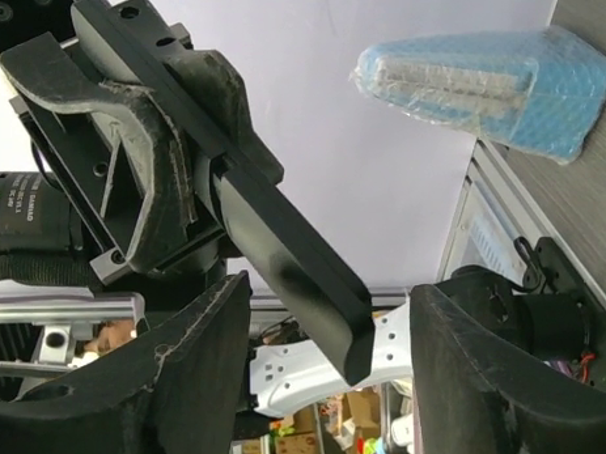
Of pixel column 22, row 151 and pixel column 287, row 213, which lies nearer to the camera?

pixel column 287, row 213

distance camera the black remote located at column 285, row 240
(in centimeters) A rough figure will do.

14 centimeters

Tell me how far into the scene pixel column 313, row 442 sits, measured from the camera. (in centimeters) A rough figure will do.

394 centimeters

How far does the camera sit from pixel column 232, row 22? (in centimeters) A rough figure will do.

63 centimeters

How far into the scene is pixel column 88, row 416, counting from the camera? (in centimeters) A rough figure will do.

6 centimeters

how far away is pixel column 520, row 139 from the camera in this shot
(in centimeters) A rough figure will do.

51 centimeters

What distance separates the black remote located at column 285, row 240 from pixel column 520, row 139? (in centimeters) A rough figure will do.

44 centimeters

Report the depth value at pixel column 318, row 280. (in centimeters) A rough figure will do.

13 centimeters

